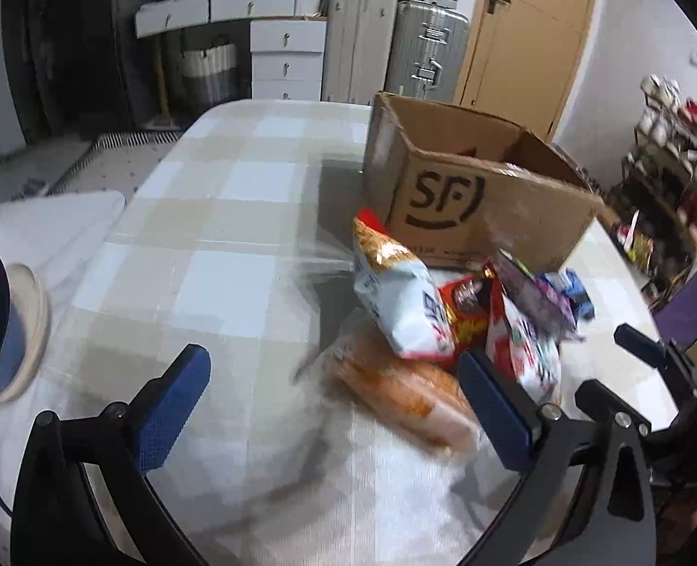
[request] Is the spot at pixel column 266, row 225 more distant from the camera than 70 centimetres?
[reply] no
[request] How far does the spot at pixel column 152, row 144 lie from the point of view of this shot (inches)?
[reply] 56.2 inches
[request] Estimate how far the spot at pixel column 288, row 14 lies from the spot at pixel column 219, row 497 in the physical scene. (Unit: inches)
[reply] 73.9 inches
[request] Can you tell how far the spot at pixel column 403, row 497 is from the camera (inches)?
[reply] 6.8 inches
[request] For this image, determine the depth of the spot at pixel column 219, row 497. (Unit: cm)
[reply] 15.1 centimetres
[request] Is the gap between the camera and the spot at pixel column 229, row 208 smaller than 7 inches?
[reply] no
